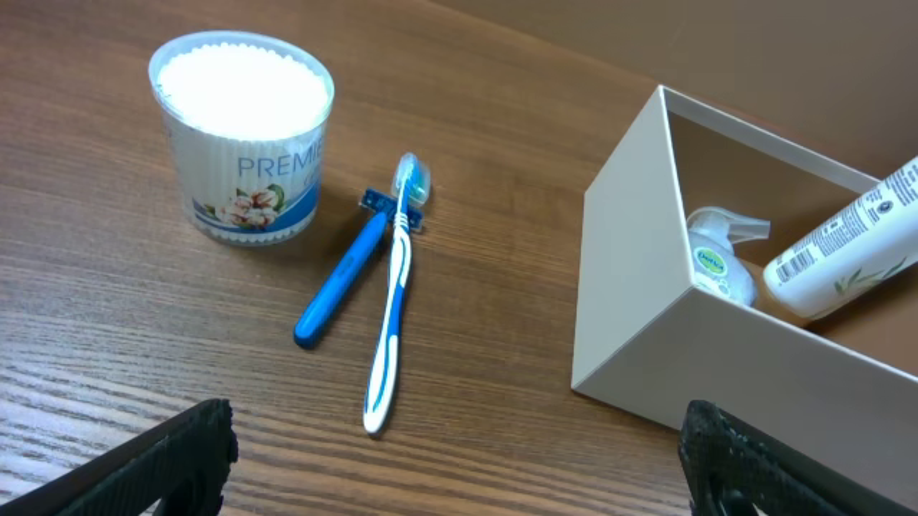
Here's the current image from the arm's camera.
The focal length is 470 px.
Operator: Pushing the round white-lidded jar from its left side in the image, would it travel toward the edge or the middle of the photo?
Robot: the middle
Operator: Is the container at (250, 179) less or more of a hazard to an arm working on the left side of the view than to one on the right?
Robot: more
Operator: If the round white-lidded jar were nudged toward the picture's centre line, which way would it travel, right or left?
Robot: right
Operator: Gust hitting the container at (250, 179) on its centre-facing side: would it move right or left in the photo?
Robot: left
